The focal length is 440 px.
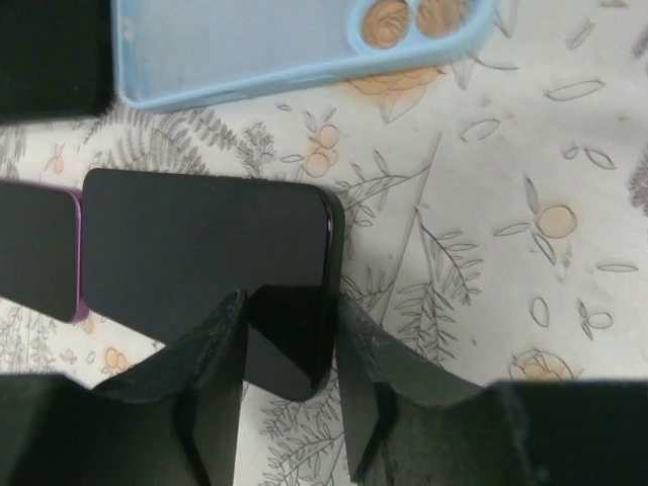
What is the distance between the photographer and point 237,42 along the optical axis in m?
0.165

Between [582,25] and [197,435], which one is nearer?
[197,435]

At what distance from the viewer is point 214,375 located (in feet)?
0.253

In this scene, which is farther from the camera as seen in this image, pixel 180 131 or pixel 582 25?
pixel 180 131

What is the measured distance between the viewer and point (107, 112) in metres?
0.206

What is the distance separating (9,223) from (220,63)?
16.8 cm

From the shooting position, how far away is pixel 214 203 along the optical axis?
16.8 cm

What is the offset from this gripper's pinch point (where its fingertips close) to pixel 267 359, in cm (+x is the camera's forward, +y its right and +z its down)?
(1.2, -1.1, 2.3)

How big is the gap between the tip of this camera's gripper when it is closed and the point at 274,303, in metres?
0.012

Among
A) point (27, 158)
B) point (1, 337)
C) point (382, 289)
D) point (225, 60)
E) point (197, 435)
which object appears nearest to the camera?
point (197, 435)

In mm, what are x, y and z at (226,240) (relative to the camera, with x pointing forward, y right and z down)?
(166, -38, -1)

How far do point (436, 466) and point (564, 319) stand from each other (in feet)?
0.304

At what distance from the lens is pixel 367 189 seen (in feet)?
0.482

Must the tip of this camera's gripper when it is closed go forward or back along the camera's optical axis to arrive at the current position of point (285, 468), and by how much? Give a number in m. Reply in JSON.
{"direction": "forward", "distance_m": 0.021}

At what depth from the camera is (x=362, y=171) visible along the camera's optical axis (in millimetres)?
147

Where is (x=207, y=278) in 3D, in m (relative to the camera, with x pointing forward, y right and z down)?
(0.172, -0.047, 0.014)

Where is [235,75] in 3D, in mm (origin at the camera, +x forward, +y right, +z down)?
(167, -34, -65)

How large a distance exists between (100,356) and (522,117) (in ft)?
0.717

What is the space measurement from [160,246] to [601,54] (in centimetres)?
16.5

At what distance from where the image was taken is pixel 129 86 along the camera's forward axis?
18.8 centimetres

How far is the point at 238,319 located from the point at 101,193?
129mm

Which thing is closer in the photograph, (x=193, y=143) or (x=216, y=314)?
(x=216, y=314)

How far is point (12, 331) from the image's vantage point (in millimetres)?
261

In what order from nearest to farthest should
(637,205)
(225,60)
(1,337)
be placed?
1. (637,205)
2. (225,60)
3. (1,337)

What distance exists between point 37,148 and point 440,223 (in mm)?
225

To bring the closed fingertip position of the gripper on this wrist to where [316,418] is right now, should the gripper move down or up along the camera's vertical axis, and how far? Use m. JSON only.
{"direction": "down", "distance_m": 0.045}

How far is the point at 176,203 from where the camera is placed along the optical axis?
0.582 ft
